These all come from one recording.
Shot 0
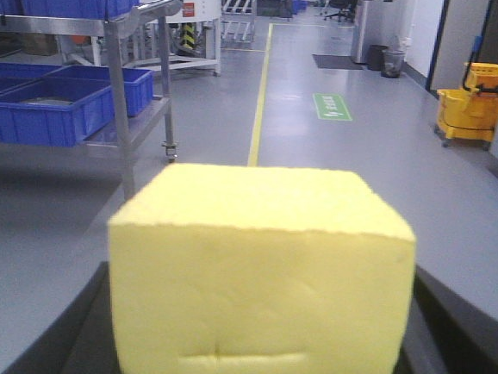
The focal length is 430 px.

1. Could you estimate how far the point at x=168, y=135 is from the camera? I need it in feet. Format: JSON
{"result_ft": 8.0}
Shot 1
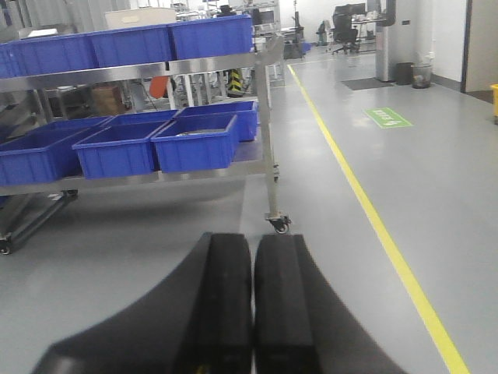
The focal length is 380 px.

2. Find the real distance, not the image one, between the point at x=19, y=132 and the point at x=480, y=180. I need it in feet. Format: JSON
{"result_ft": 9.2}
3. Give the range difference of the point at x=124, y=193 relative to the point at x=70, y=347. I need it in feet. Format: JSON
{"result_ft": 8.7}
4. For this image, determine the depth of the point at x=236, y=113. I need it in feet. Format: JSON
{"result_ft": 7.0}
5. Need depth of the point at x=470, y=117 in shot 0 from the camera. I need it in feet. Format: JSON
{"result_ft": 8.9}
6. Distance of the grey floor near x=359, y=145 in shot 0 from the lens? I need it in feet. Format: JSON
{"result_ft": 9.2}
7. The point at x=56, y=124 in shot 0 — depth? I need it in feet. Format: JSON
{"result_ft": 5.4}
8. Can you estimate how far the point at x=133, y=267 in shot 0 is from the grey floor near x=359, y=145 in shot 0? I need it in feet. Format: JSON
{"result_ft": 9.3}
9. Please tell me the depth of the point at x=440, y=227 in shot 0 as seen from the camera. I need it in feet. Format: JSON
{"result_ft": 6.5}
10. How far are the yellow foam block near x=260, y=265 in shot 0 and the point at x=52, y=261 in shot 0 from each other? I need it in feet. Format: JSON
{"result_ft": 5.8}
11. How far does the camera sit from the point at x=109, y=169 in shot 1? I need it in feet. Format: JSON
{"result_ft": 5.9}
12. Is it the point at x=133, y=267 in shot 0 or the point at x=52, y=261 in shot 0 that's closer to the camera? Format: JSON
{"result": "point at x=133, y=267 in shot 0"}
